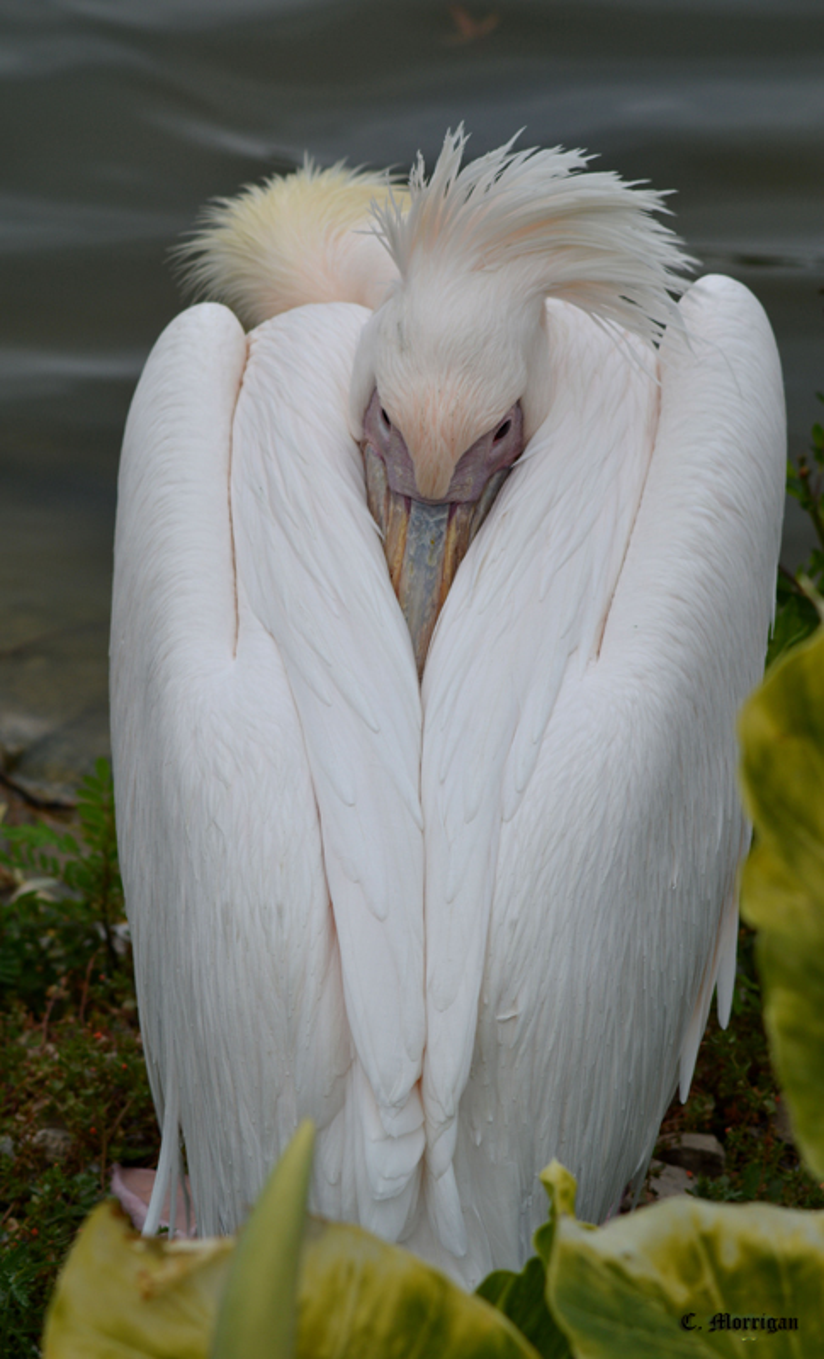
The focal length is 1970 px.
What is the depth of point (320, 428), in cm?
124.0
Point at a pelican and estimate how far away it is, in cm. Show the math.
Pixel: (435, 690)
Edges: (401, 1234), (461, 129)
Apparent span = sqrt((461 - 401)^2 + (1234 - 129)^2) = 1107 px
Actual span ≈ 62.0 cm
Distance from the camera = focal length * actual span / apparent span = 1970 * 62.0 / 1107 = 110.3 cm
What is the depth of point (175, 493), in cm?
120.0
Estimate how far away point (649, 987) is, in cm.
106.0
